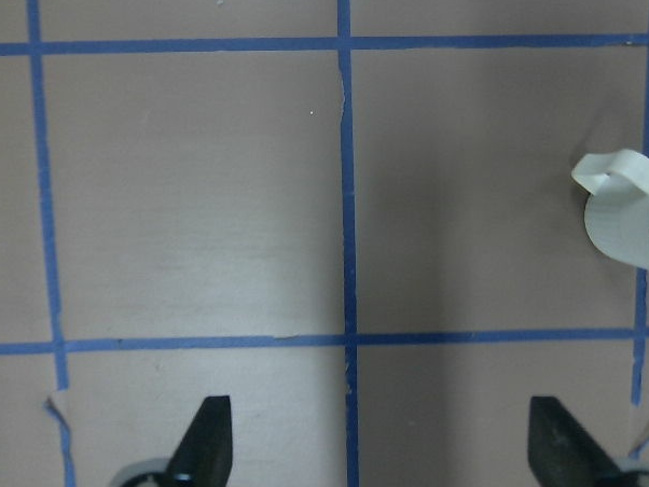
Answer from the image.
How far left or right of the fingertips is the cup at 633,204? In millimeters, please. 183 mm to the right
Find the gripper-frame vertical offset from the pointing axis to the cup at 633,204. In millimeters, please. 55 mm up
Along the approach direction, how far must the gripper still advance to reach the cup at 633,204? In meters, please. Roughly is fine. approx. 0.18 m
